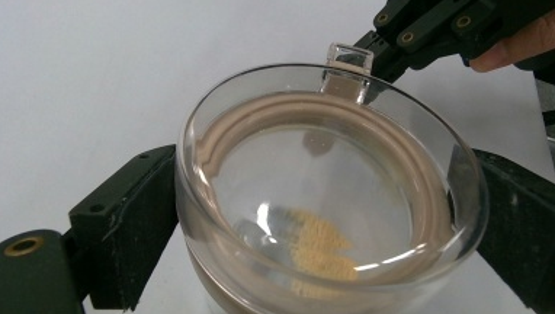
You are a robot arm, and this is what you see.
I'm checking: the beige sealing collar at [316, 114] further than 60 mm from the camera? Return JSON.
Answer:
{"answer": true}
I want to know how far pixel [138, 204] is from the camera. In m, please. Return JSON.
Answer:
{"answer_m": 0.075}
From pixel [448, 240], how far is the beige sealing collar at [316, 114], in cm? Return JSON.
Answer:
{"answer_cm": 5.1}
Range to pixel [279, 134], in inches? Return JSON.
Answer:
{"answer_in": 3.9}
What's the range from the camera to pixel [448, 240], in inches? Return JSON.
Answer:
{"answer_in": 3.2}
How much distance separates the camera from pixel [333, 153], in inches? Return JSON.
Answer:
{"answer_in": 4.0}
